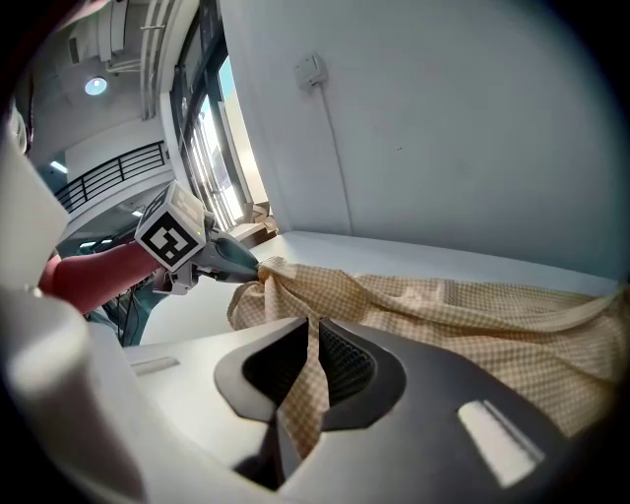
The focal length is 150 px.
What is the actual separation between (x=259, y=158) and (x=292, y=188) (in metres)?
0.207

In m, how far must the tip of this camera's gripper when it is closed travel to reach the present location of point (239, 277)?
0.161

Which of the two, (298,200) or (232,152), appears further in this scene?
(232,152)

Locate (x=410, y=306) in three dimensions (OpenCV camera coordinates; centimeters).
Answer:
(11.2, 7.0, 15.2)

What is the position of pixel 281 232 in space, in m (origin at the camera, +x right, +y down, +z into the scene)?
(-0.164, -0.068, 0.676)

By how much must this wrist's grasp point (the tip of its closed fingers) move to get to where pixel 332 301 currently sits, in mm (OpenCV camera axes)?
(27, 15, 71)

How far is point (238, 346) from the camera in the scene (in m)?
0.060

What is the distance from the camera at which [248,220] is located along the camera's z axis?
1039mm

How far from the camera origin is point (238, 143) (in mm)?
1108

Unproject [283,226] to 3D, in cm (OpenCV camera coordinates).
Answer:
(-15.0, -9.3, 65.5)

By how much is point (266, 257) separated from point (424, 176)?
47.5 cm

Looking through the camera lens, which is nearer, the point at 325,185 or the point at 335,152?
the point at 335,152

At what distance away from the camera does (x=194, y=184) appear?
2.301 meters

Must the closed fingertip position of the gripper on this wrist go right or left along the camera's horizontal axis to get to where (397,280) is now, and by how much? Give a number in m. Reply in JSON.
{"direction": "right", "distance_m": 0.130}

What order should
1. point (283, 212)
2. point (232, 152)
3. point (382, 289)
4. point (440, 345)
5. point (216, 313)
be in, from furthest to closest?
point (232, 152)
point (283, 212)
point (216, 313)
point (382, 289)
point (440, 345)

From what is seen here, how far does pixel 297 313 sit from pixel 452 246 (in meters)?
0.378

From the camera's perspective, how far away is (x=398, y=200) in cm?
33.3

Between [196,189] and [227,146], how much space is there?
1.866 m

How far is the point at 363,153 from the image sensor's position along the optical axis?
330 mm

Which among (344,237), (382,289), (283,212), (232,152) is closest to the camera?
(382,289)

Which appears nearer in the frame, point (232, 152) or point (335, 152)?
point (335, 152)

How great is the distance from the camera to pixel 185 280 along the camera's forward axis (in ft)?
0.548

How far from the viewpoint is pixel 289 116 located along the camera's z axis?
0.388 metres

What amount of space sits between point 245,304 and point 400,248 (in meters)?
0.317

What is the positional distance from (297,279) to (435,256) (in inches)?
10.31

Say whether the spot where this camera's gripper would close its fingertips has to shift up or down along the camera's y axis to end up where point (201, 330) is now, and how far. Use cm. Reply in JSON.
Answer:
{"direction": "down", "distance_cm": 9.7}

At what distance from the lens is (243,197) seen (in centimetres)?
136.9
